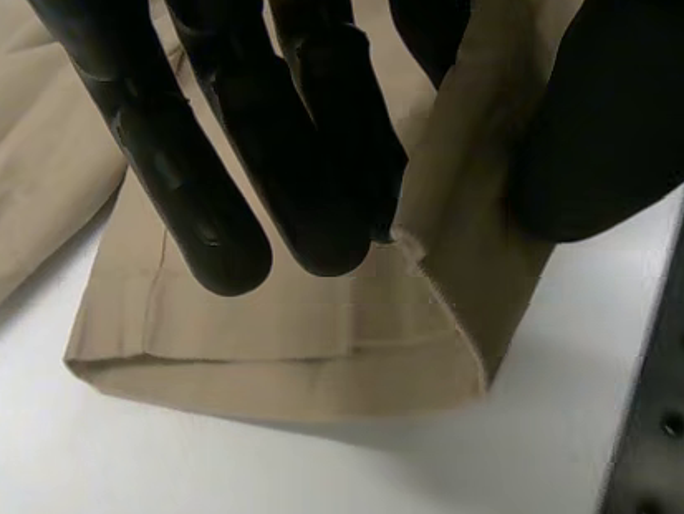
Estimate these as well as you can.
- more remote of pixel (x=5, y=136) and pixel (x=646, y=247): pixel (x=5, y=136)
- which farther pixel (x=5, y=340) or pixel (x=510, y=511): pixel (x=5, y=340)
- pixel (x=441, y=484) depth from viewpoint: 0.217 m
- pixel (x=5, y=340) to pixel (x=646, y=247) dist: 0.297 m
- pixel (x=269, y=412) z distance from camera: 0.251 m
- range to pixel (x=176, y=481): 0.255 m
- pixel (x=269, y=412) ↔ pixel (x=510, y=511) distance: 0.098 m
